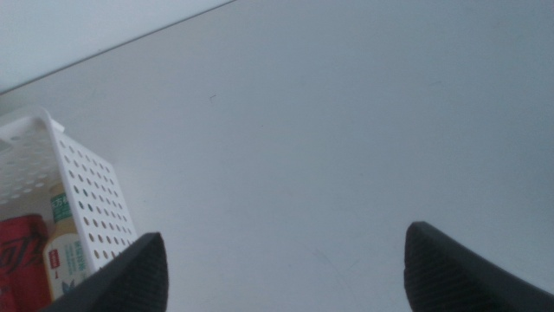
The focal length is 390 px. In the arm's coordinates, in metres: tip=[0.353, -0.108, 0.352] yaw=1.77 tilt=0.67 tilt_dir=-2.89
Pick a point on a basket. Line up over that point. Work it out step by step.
Basket: at (95, 195)
Going straight down, the gripper lands at: (298, 273)
Offset right in the picture ≈ -0.179 m
Offset up in the picture ≈ 0.071 m
Picture right, in the arm's axes = (cos(yaw), sin(yaw)) = (cos(1.77), sin(1.77)) = (-0.198, 0.980)
Picture up, in the arm's axes = (-sin(yaw), cos(yaw)) = (-0.980, -0.198)
Move = offset right * picture right + offset up * picture up = -0.179 * (-0.198, 0.980) + 0.071 * (-0.980, -0.198) = (-0.034, -0.189) m
New position = tip + move = (0.353, -0.108) + (-0.034, -0.189) = (0.319, -0.297) m
Length of the move = sqrt((-0.034)^2 + (-0.189)^2) = 0.192 m
Lined up before the move (within 0.02 m)? 0.192 >= 0.02, so no
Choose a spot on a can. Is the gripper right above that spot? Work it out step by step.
Can: at (21, 265)
Going straight down, the gripper lands at: (298, 273)
Offset right in the picture ≈ -0.258 m
Offset up in the picture ≈ 0.012 m
Picture right, in the arm's axes = (cos(yaw), sin(yaw)) = (cos(1.77), sin(1.77)) = (-0.198, 0.980)
Picture up, in the arm's axes = (-sin(yaw), cos(yaw)) = (-0.980, -0.198)
Move = offset right * picture right + offset up * picture up = -0.258 * (-0.198, 0.980) + 0.012 * (-0.980, -0.198) = (0.039, -0.255) m
New position = tip + move = (0.353, -0.108) + (0.039, -0.255) = (0.392, -0.363) m
Length of the move = sqrt(0.039^2 + (-0.255)^2) = 0.258 m
Lined up (within 0.02 m)? 0.258 >= 0.02, so no
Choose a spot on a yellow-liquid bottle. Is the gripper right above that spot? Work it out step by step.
Yellow-liquid bottle: at (64, 251)
Going straight down, the gripper lands at: (298, 273)
Offset right in the picture ≈ -0.223 m
Offset up in the picture ≈ 0.025 m
Picture right, in the arm's axes = (cos(yaw), sin(yaw)) = (cos(1.77), sin(1.77)) = (-0.198, 0.980)
Picture up, in the arm's axes = (-sin(yaw), cos(yaw)) = (-0.980, -0.198)
Move = offset right * picture right + offset up * picture up = -0.223 * (-0.198, 0.980) + 0.025 * (-0.980, -0.198) = (0.020, -0.223) m
New position = tip + move = (0.353, -0.108) + (0.020, -0.223) = (0.373, -0.331) m
Length of the move = sqrt(0.020^2 + (-0.223)^2) = 0.224 m
Lined up (within 0.02 m)? 0.224 >= 0.02, so no
